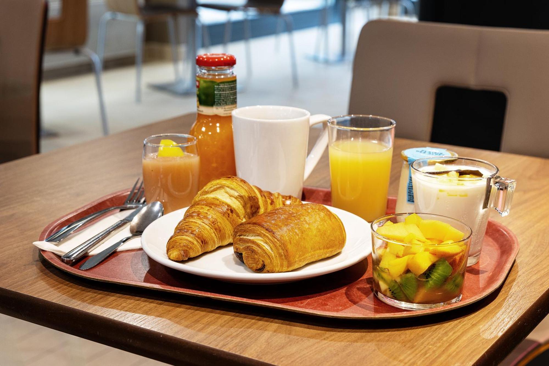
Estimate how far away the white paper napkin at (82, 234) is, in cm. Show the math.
Edges: (32, 242), (130, 229)
True span parallel to the image plane ≈ 10.4 cm
Apparent span = √((130 − 32)² + (242 − 229)²) = 99 px
Focal length ≈ 600 px
Distance = focal length × true span ÷ apparent span = 600 × 10.4 ÷ 99 = 63.0 cm
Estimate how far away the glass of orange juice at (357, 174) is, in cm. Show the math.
Edges: (371, 115), (361, 217)
True span parallel to the image plane ≈ 12.2 cm
Apparent span = √((371 − 361)² + (217 − 115)²) = 102 px
Distance = focal length × true span ÷ apparent span = 600 × 12.2 ÷ 102 = 71.8 cm
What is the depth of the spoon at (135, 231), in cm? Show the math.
Edges: (88, 269), (160, 202)
True span parallel to the image plane ≈ 10.9 cm
Apparent span = √((160 − 88)² + (269 − 202)²) = 98 px
Distance = focal length × true span ÷ apparent span = 600 × 10.9 ÷ 98 = 66.7 cm
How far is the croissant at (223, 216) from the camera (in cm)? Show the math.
Edges: (167, 256), (277, 192)
True span parallel to the image plane ≈ 12.5 cm
Apparent span = √((277 − 167)² + (256 − 192)²) = 127 px
Distance = focal length × true span ÷ apparent span = 600 × 12.5 ÷ 127 = 59.1 cm
